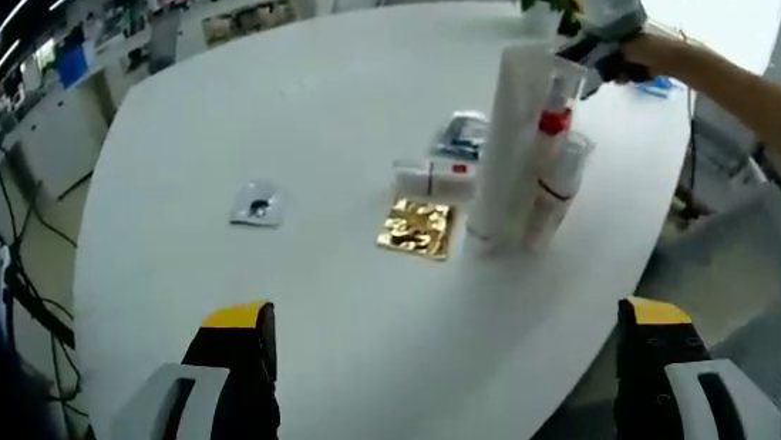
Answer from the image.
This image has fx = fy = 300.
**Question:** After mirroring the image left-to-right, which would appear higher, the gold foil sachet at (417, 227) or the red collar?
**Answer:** the red collar

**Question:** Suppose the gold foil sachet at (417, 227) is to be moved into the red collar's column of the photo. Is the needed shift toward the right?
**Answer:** yes

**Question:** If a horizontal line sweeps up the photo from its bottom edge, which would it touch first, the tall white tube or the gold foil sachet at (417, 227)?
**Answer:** the gold foil sachet

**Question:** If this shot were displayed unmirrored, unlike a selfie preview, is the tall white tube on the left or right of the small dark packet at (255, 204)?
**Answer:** right

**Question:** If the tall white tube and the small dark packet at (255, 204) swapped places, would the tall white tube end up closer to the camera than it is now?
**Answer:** no

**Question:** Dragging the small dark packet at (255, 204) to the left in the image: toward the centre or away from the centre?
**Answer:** away from the centre

